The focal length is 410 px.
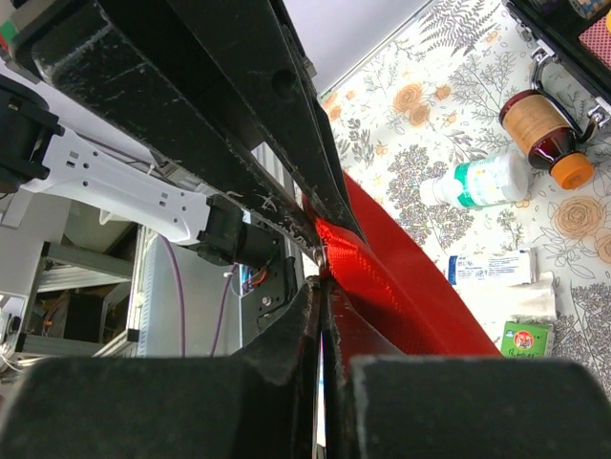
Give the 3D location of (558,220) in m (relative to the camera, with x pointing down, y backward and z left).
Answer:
(-0.008, -0.358, -0.227)

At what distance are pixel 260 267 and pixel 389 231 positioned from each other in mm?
487

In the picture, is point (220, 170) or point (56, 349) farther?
point (56, 349)

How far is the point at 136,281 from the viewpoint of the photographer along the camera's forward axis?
1.056 metres

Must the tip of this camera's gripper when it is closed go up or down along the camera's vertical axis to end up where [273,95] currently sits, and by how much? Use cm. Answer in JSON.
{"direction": "up", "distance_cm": 6.0}

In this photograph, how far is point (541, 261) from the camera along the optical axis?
0.358m

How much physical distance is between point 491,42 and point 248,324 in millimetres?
505

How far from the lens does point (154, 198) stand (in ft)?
1.622

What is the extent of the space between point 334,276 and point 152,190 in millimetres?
410

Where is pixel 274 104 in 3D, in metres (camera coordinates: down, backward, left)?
(-0.037, -0.124, 0.009)

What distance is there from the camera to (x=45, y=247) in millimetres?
2307

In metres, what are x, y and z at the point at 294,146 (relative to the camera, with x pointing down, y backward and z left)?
(-0.026, -0.131, 0.003)

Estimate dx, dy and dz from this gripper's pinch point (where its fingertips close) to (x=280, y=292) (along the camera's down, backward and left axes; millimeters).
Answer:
(71, -454, 42)

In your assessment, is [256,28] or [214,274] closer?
[256,28]

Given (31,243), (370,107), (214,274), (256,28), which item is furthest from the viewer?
(31,243)

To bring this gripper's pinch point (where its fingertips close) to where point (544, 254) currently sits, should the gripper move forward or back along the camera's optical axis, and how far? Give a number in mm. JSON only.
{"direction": "forward", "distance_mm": 209}

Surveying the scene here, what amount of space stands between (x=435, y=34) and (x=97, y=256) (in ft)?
8.247

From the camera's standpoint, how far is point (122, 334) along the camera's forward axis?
94.1 cm

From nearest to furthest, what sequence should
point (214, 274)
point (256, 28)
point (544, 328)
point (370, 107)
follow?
1. point (256, 28)
2. point (544, 328)
3. point (370, 107)
4. point (214, 274)

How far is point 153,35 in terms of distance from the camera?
0.354 feet

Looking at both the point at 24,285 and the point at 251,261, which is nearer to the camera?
the point at 251,261

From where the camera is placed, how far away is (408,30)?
0.595 metres

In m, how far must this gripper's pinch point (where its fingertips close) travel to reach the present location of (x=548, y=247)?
0.298

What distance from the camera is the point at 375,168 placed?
55.2cm

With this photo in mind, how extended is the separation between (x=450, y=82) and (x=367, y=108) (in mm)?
136

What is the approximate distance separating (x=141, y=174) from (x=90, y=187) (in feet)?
0.200

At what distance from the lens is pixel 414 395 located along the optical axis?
31mm
